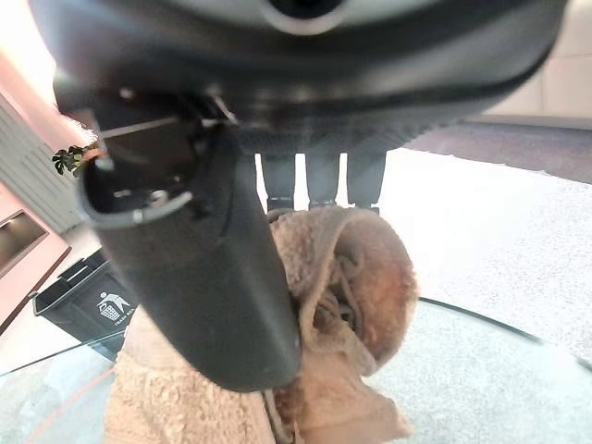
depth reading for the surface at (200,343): 66 mm.
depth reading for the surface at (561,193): 625 mm.
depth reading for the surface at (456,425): 167 mm.
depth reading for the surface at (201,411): 85 mm.
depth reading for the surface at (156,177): 54 mm.
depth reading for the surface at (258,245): 64 mm.
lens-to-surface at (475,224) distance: 682 mm.
